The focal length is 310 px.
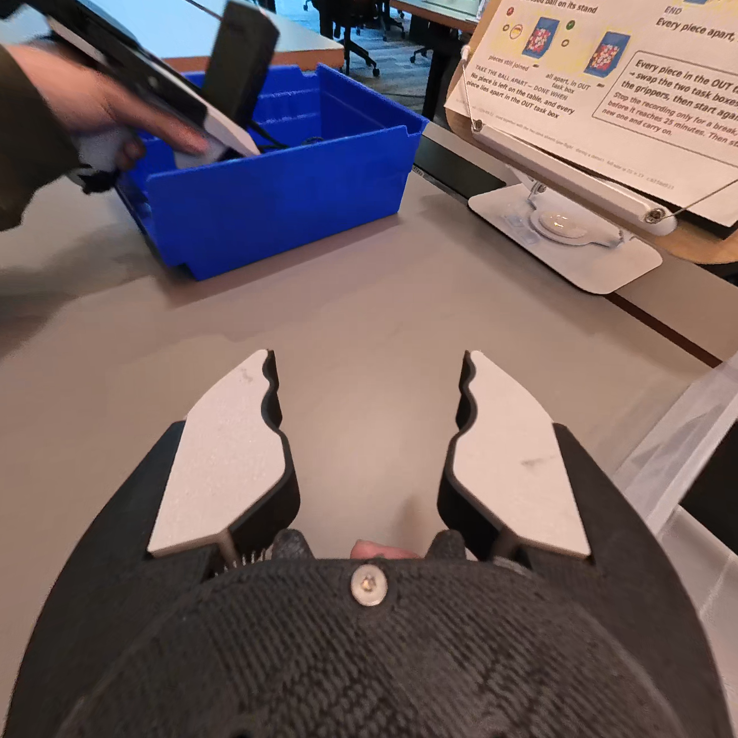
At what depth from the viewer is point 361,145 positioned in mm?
298

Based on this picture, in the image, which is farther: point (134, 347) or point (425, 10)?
point (425, 10)

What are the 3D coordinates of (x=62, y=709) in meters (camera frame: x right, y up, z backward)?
(-0.041, -0.045, -0.041)

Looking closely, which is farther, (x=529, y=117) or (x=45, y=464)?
(x=529, y=117)

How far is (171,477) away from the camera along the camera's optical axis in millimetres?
71

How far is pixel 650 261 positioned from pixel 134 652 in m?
0.554

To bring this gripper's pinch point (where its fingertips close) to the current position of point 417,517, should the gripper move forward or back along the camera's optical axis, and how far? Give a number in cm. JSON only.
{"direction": "forward", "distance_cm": 5.8}

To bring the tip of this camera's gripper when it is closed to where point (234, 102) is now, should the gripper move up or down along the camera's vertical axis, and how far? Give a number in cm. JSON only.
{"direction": "up", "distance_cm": 22.7}

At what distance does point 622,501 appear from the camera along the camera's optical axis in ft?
0.220

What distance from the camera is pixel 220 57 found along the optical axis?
0.269 m

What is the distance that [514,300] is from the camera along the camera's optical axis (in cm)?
33.4

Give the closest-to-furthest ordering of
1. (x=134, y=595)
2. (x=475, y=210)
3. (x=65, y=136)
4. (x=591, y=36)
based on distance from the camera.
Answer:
(x=134, y=595), (x=65, y=136), (x=591, y=36), (x=475, y=210)

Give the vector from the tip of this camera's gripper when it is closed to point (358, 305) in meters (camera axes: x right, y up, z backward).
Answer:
(-0.011, 0.055, -0.163)

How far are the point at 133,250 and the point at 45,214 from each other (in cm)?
12.3

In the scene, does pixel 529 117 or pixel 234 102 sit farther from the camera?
pixel 529 117

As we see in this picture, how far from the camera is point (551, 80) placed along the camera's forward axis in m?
0.285

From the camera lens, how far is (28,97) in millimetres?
200

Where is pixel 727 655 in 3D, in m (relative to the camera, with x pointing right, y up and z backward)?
(0.203, -0.162, -0.175)

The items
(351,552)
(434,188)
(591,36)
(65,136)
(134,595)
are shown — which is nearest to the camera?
(134,595)

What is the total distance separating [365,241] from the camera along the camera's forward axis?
36.8 centimetres

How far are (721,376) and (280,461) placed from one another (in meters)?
0.324

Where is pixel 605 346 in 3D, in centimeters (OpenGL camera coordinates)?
(23.4, 2.2, -30.6)

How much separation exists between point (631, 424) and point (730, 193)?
7.25 inches

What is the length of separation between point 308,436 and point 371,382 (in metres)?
0.068

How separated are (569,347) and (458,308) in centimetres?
11.3

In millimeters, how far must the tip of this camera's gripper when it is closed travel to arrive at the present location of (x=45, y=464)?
225

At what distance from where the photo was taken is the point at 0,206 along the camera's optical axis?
22.0 cm
